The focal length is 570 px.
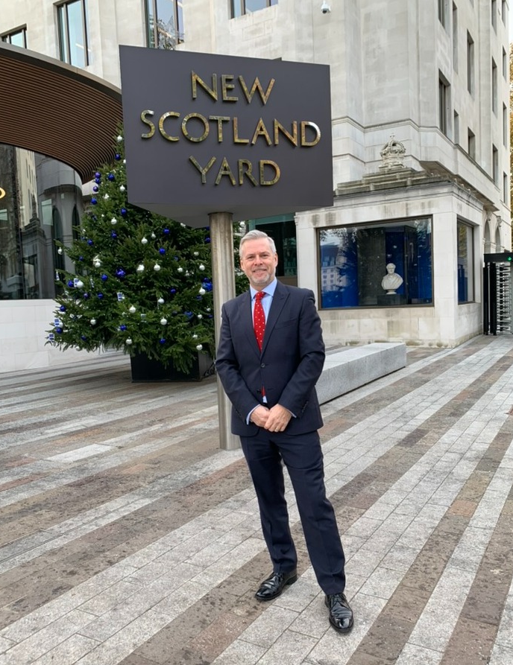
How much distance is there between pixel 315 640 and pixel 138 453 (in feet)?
13.0

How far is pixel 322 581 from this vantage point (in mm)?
3041

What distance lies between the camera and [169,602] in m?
3.21

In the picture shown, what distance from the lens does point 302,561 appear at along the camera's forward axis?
3.73 meters

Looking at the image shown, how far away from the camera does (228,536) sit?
4088mm

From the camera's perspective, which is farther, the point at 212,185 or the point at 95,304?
the point at 95,304

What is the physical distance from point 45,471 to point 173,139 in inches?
146

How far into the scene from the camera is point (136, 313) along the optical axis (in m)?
10.5

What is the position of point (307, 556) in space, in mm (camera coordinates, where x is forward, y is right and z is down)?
(3816, 346, 1522)

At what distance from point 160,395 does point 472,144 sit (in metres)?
26.3

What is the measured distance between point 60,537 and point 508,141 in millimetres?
41023

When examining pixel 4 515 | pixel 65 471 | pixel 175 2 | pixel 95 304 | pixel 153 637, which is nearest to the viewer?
pixel 153 637

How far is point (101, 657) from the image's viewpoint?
2729 millimetres

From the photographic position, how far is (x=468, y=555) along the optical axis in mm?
3747

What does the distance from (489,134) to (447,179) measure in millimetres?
18880

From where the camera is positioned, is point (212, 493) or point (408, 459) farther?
point (408, 459)

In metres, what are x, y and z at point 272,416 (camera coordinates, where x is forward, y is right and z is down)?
(2.97, 0.08, 0.44)

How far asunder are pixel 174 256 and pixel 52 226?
788 centimetres

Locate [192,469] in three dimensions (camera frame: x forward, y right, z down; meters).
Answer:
(5.77, -0.66, 1.41)

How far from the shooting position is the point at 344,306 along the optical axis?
1838 cm

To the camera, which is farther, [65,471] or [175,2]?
[175,2]

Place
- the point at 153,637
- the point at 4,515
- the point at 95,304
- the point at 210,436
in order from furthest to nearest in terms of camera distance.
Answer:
the point at 95,304 > the point at 210,436 > the point at 4,515 > the point at 153,637

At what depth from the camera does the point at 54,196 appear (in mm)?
17120
